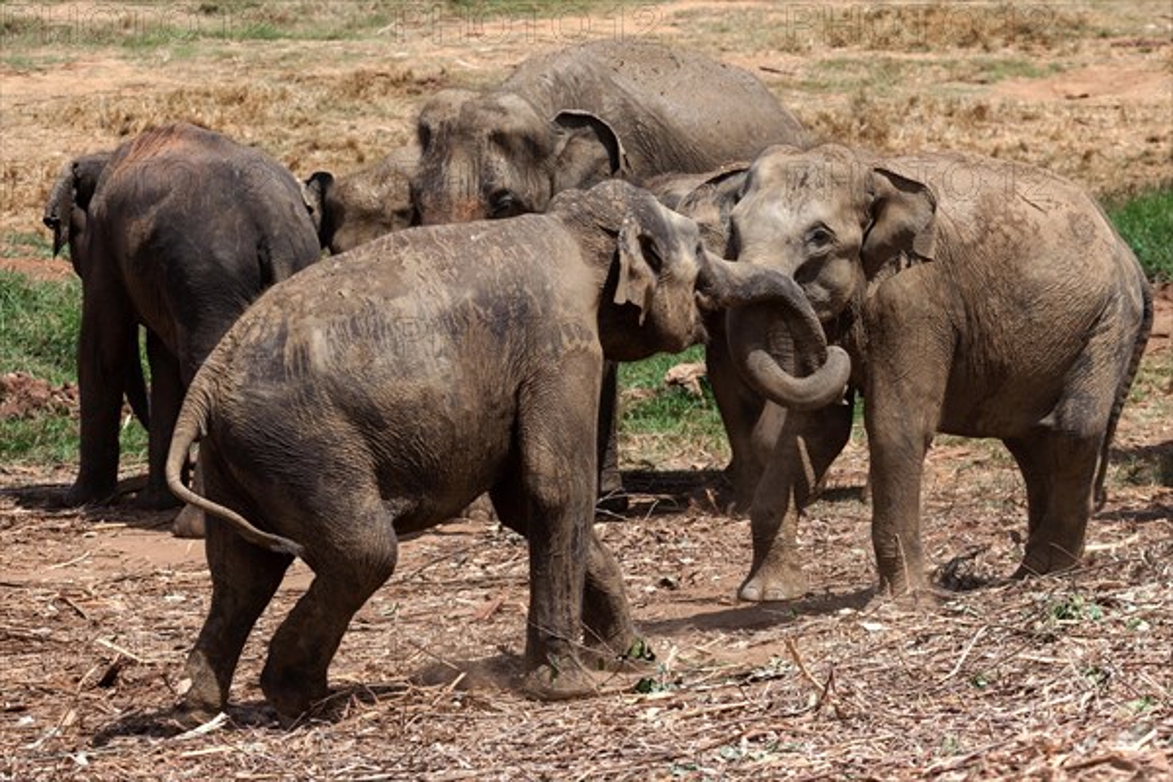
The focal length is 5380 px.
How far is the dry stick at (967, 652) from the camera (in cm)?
1442.2
